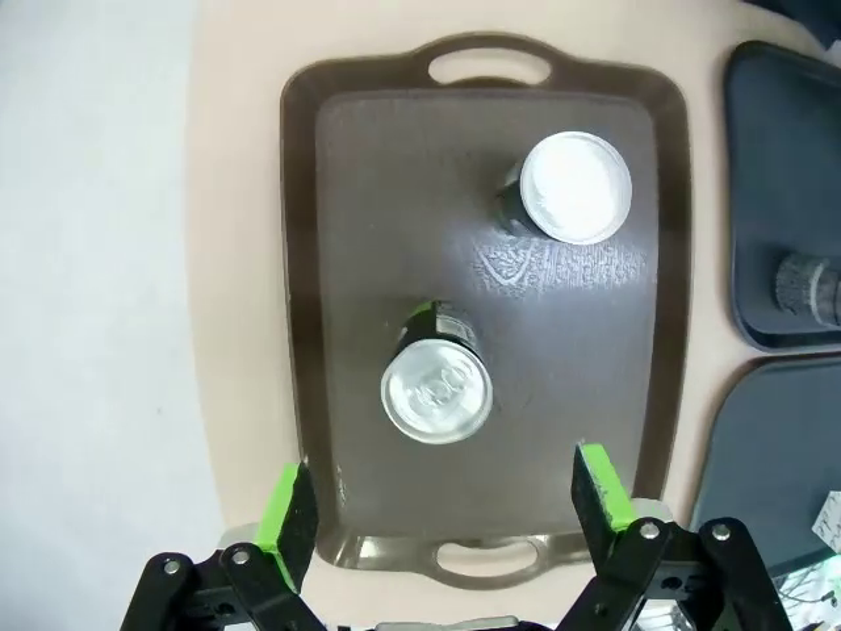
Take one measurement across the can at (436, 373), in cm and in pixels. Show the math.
Physical size: about 5.0 cm
Edges: (381, 391), (481, 359)
Apparent size = sqrt((481 - 381)^2 + (391 - 359)^2) = 105 px
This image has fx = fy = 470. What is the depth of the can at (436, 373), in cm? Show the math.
Distance = focal length * physical size / apparent size = 470 * 5.0 / 105 = 22.4 cm
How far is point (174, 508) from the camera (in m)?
0.385
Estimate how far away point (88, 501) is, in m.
0.389
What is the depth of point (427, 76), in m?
0.288
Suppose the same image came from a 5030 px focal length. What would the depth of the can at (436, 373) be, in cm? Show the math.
Distance = focal length * physical size / apparent size = 5030 * 5.0 / 105 = 239.5 cm
